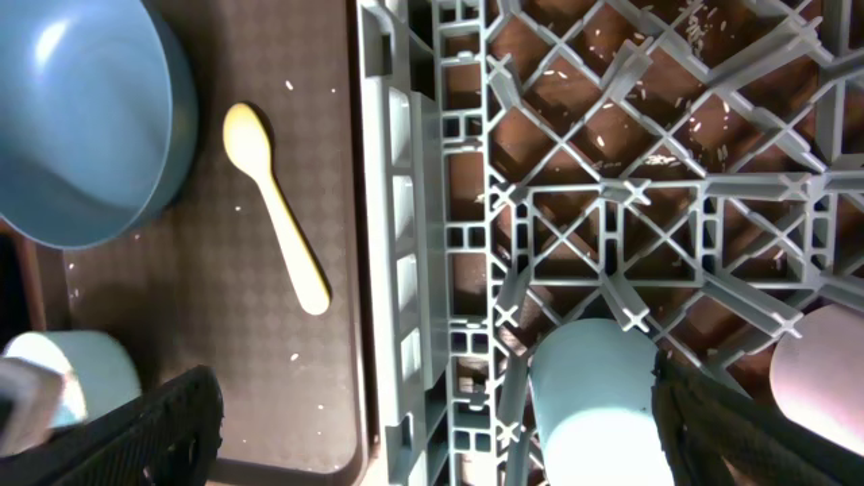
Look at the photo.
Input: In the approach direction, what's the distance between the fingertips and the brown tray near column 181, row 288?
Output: 22.7 centimeters
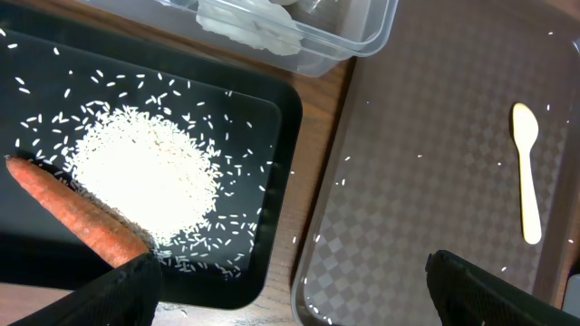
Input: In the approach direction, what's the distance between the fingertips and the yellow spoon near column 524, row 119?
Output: 25.2 centimeters
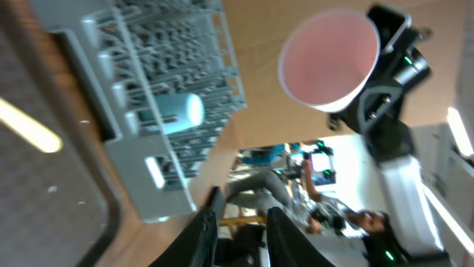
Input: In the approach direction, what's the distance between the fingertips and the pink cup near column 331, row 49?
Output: 15.8 centimeters
